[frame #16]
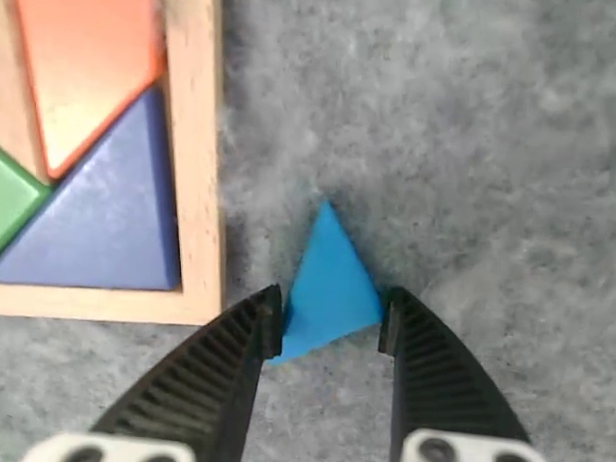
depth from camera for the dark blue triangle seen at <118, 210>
11.5 centimetres
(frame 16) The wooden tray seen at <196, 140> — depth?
10.8 centimetres
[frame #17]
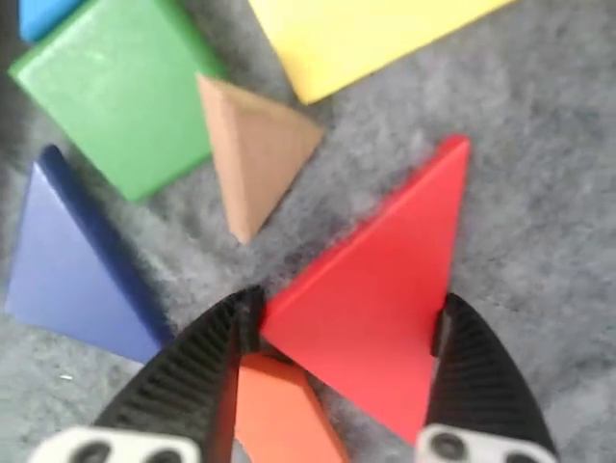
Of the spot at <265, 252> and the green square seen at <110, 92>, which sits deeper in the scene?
the spot at <265, 252>
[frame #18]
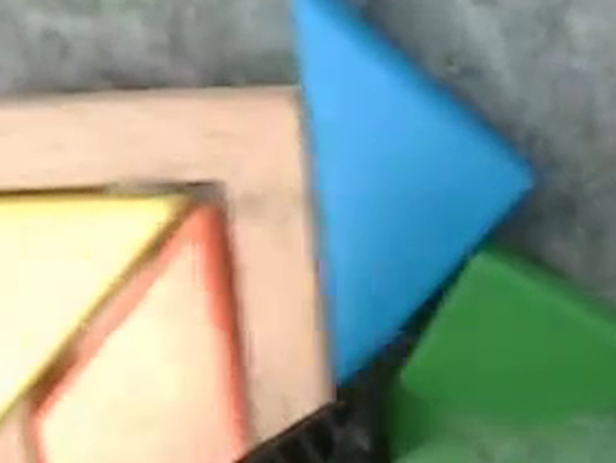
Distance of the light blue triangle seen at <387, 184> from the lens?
11.6 centimetres
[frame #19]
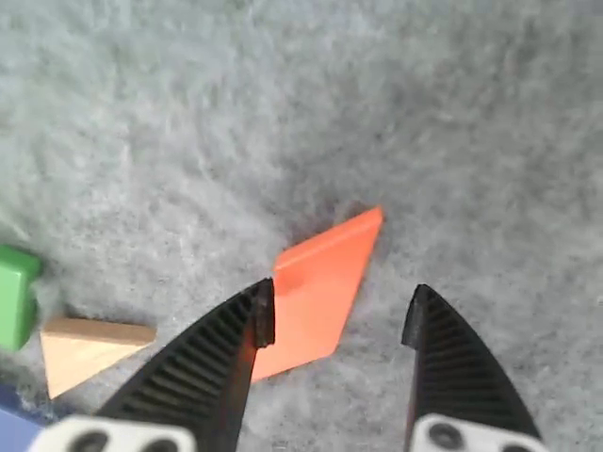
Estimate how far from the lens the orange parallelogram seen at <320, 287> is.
14.0 centimetres
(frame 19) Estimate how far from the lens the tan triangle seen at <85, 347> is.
14.8 centimetres
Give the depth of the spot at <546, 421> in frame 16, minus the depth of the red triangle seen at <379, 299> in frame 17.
3.2 centimetres
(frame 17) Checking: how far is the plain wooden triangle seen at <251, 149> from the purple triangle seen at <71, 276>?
6.2 centimetres
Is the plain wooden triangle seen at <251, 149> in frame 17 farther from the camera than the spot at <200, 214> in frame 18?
no
